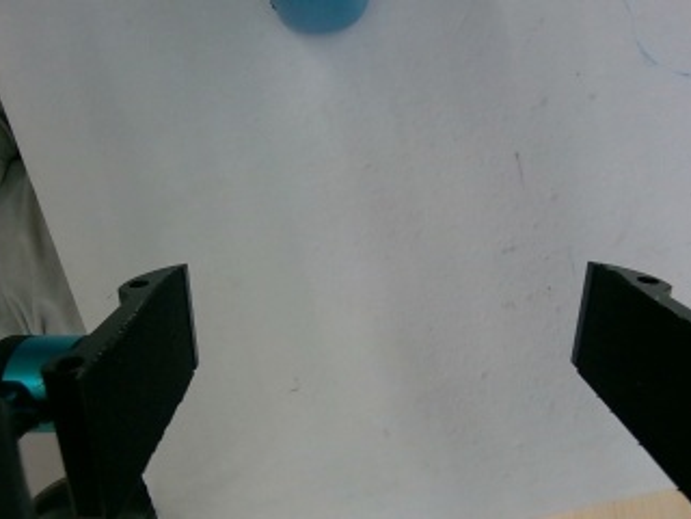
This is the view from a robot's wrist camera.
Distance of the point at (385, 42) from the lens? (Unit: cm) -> 22.1 cm
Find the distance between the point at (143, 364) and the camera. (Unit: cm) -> 7.8 cm
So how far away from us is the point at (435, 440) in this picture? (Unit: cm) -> 24.3 cm
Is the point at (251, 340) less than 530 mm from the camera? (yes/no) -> yes
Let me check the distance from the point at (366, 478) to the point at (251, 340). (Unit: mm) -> 95 mm
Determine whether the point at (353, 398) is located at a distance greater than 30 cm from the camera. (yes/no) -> no
